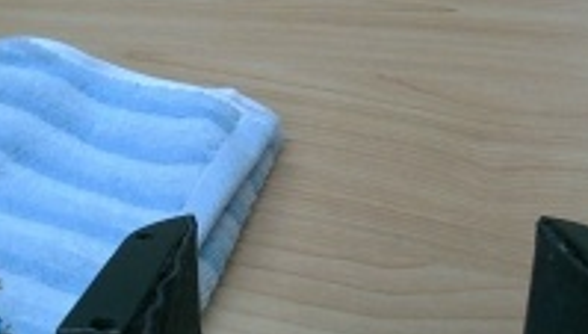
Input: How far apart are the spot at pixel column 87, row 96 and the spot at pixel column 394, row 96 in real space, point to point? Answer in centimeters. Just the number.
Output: 11.7
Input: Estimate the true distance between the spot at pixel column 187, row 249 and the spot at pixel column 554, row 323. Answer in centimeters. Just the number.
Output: 5.3
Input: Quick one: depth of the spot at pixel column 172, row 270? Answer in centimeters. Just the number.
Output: 8.5
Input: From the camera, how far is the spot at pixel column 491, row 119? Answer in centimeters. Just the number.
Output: 24.2
